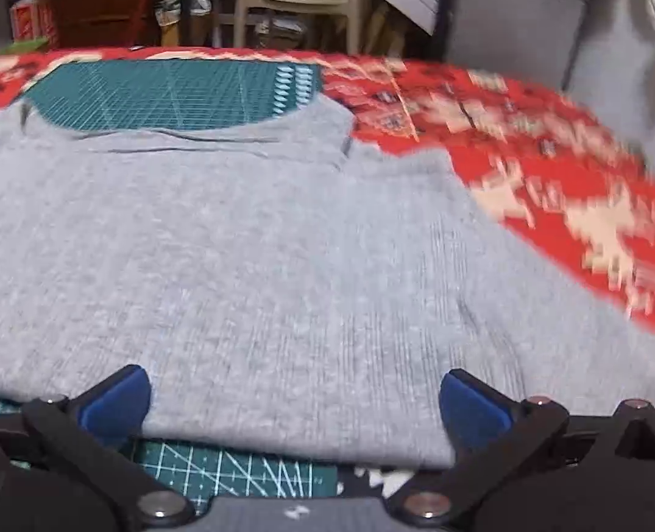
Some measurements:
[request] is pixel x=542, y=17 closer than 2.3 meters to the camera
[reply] Yep
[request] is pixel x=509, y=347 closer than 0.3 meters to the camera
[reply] Yep
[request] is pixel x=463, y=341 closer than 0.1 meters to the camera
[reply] Nope
